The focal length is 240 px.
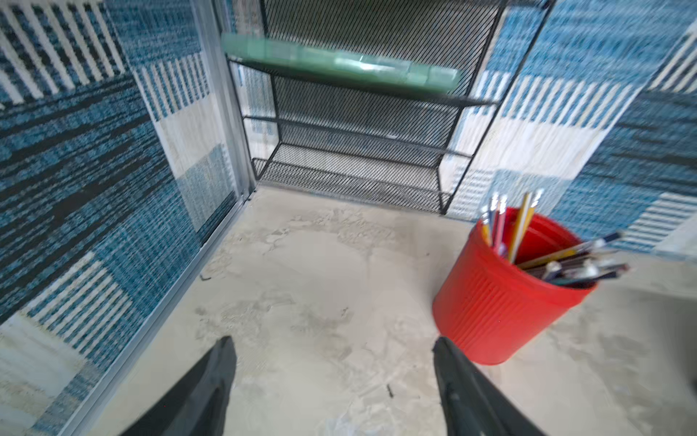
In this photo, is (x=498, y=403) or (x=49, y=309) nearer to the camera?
(x=498, y=403)

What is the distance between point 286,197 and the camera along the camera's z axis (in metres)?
0.524

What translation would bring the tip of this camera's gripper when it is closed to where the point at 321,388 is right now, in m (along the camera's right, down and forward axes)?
(-0.018, 0.134, 0.178)

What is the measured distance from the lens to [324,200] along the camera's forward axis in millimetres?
524

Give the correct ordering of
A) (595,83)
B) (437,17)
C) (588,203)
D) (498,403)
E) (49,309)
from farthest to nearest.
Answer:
1. (588,203)
2. (595,83)
3. (437,17)
4. (49,309)
5. (498,403)

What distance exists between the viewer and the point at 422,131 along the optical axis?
427 mm

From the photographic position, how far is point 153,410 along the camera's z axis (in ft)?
0.208

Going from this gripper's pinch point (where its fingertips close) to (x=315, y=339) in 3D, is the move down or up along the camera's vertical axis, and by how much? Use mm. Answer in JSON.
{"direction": "down", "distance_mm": 103}

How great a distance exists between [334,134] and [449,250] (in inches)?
11.32

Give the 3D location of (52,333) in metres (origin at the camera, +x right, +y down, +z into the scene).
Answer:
(-0.294, 0.119, 0.252)

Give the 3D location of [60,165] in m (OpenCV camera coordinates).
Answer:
(-0.271, -0.042, 0.239)

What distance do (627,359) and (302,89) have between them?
58.3 centimetres

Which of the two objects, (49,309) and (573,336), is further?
(573,336)

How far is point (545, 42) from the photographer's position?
335 millimetres

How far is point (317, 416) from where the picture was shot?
254mm

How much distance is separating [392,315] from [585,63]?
426 mm

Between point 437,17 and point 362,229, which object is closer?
point 437,17

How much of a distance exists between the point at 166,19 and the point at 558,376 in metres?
0.655

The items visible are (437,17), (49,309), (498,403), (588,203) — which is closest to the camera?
(498,403)

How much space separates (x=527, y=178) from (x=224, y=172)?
586 mm

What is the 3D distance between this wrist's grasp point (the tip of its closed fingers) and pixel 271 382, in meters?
0.234

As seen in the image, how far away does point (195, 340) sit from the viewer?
303 millimetres

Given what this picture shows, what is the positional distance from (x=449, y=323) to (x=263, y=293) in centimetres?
25.4

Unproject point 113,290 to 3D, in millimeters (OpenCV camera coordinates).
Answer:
(-282, 93, 308)

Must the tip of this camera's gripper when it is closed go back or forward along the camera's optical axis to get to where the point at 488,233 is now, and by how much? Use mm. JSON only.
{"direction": "forward", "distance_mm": 163}

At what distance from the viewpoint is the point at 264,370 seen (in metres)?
0.283

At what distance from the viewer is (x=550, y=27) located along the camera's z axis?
1.068 feet
